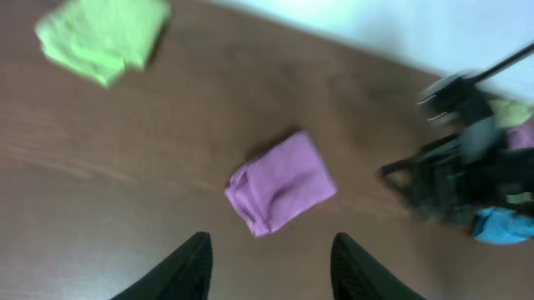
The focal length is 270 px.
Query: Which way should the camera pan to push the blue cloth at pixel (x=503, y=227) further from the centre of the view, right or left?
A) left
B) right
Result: A) left
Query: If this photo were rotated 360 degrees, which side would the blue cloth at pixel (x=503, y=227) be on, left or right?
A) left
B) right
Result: B) right
